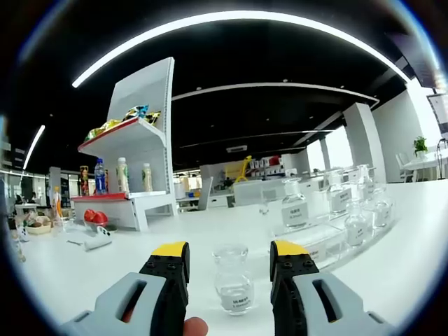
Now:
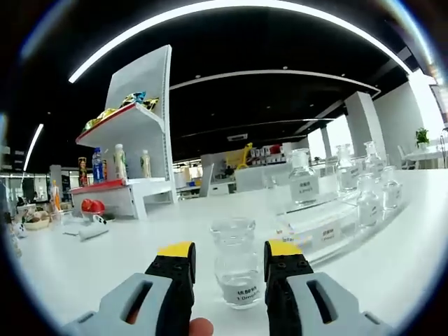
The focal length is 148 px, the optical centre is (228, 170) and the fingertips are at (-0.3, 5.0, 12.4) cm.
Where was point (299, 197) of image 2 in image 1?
[289, 221]
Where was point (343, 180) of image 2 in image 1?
[332, 204]
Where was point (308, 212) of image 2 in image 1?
[297, 235]
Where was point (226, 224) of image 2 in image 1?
[225, 250]
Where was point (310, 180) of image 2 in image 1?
[300, 208]
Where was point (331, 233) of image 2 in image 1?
[316, 254]
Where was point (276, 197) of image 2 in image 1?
[269, 221]
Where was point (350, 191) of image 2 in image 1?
[339, 213]
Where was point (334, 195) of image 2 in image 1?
[324, 218]
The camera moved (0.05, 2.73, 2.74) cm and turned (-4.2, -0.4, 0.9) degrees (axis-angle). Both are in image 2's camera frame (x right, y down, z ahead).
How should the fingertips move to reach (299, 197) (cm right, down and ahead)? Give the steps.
In image 1: (289, 221)
Lens distortion: too large to triangulate
Estimated depth ≈ 19.8 cm
Right of the camera ≈ 10.4 cm
Down from the camera ≈ 3.9 cm
From the fingertips = (right, down, depth) − fingertips = (10.4, 3.9, 19.8) − (-0.3, 5.0, 12.4) = (10.7, -1.1, 7.4) cm
Is that point where the fingertips would close? no
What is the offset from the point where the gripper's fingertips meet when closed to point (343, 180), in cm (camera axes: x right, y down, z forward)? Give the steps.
In image 1: (332, 204)
Lens distortion: too large to triangulate
Estimated depth ≈ 20.2 cm
Right of the camera ≈ 20.1 cm
Down from the camera ≈ 1.8 cm
From the fingertips = (right, down, depth) − fingertips = (20.1, 1.8, 20.2) − (-0.3, 5.0, 12.4) = (20.4, -3.2, 7.8) cm
Is that point where the fingertips would close? no
